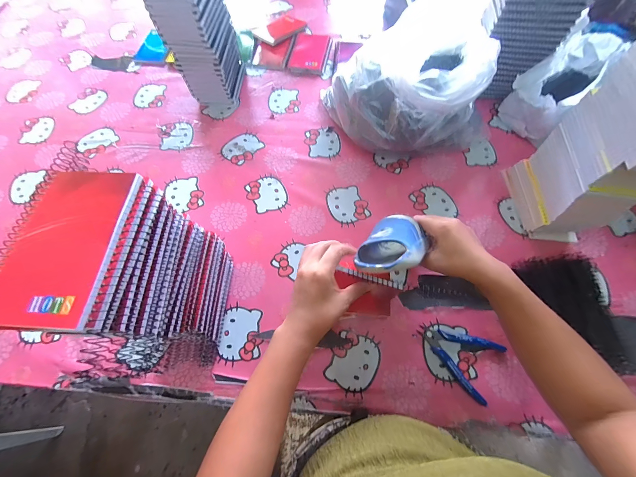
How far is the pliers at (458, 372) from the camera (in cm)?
40.1
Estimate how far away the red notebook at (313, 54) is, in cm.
68.7
